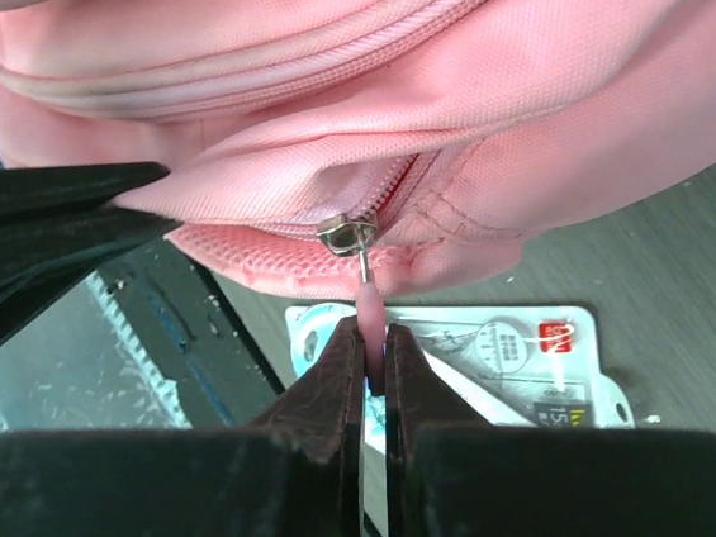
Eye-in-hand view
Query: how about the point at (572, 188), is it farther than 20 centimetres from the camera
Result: No
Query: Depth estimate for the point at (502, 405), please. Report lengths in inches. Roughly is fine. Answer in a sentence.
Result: The point at (502, 405) sits 10 inches from the camera.
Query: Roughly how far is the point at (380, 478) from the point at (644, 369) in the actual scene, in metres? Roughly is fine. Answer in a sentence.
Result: The Euclidean distance from the point at (380, 478) to the point at (644, 369) measures 0.15 metres.
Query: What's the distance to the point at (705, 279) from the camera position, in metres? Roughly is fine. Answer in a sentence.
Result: The distance from the camera to the point at (705, 279) is 0.19 metres.
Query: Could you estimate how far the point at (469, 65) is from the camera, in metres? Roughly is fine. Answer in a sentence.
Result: Looking through the camera, the point at (469, 65) is about 0.10 metres away.
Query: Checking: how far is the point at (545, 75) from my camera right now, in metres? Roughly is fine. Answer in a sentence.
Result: The distance from the camera to the point at (545, 75) is 0.09 metres.
